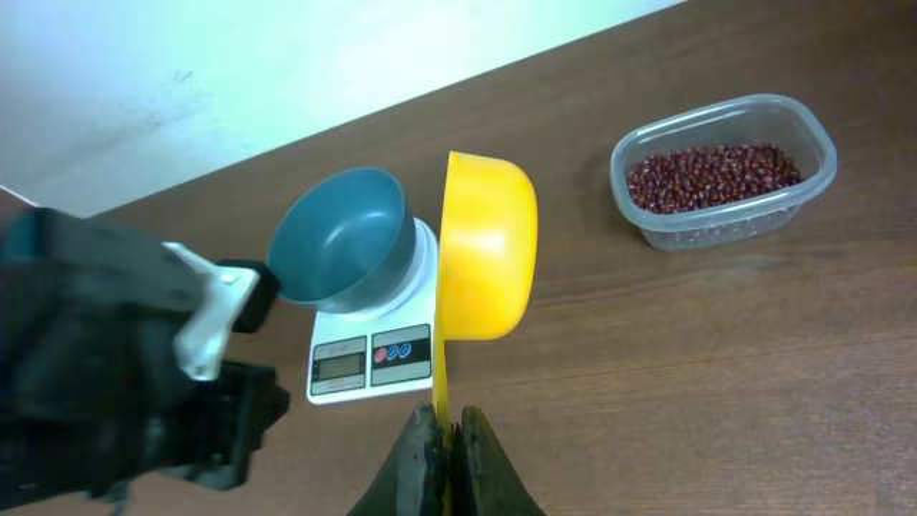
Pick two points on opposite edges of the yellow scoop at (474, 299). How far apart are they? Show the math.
True size ≈ 2.8 cm
Edge pixels: (437, 297), (526, 302)
Size in pixels = √((526 - 437)² + (302 - 297)²) = 89 px
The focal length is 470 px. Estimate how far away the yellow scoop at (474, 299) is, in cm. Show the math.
Depth = focal length · true size / size in pixels = 470 · 2.8 / 89 = 14.8 cm
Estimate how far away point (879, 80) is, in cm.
45.1
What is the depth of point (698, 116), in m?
0.418
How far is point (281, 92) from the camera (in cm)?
74.2
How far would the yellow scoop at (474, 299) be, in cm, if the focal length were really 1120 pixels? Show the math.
Depth = focal length · true size / size in pixels = 1120 · 2.8 / 89 = 35.2 cm
